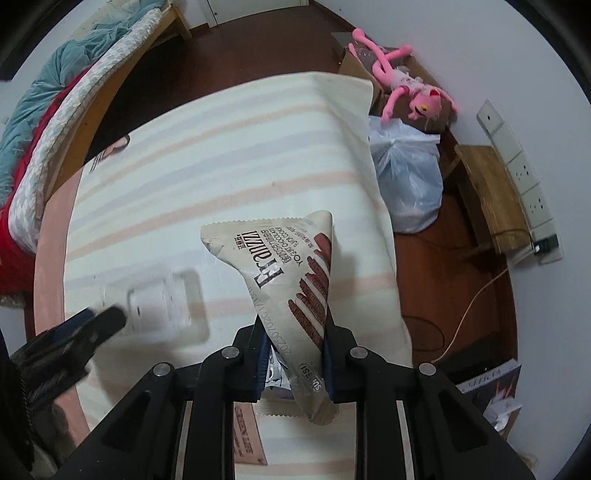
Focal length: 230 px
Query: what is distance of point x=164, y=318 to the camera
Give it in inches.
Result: 6.3 inches.
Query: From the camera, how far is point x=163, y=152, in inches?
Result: 8.1 inches.
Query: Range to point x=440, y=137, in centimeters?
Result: 57.9 centimeters.
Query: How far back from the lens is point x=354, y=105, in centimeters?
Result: 24.2 centimeters.
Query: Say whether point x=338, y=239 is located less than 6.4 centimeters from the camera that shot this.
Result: No.
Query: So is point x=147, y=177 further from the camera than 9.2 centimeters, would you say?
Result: Yes.
